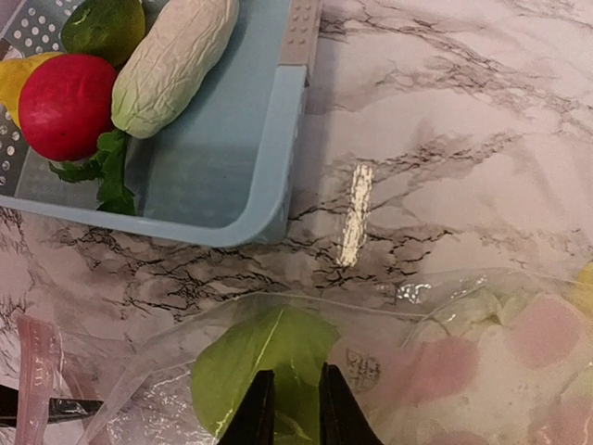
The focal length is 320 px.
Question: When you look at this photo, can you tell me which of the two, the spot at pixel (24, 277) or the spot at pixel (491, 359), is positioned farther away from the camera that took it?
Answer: spot at pixel (24, 277)

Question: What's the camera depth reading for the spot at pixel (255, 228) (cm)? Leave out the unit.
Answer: 9.4

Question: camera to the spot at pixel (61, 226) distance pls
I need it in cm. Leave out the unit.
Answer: 21.1

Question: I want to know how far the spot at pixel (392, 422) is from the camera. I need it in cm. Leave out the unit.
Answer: 9.6

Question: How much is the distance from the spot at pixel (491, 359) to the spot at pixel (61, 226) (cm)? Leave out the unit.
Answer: 28.6

